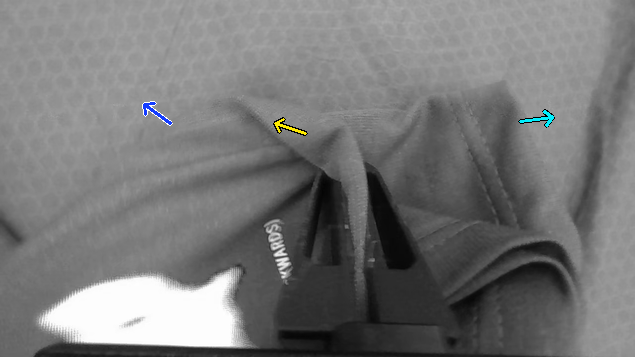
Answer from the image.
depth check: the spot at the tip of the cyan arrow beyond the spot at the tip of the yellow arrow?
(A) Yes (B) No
A
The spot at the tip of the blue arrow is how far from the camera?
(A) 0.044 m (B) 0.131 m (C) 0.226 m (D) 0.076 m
B
